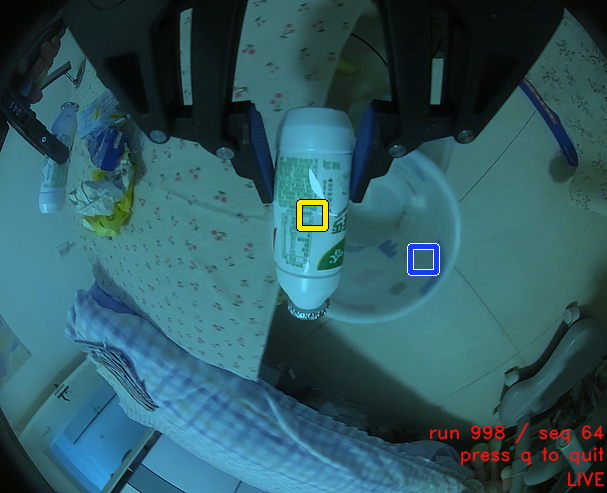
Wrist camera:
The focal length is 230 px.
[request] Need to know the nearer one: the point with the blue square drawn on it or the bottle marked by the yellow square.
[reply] the bottle marked by the yellow square
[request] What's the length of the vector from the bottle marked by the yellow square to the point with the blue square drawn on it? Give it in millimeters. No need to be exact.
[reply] 201 mm
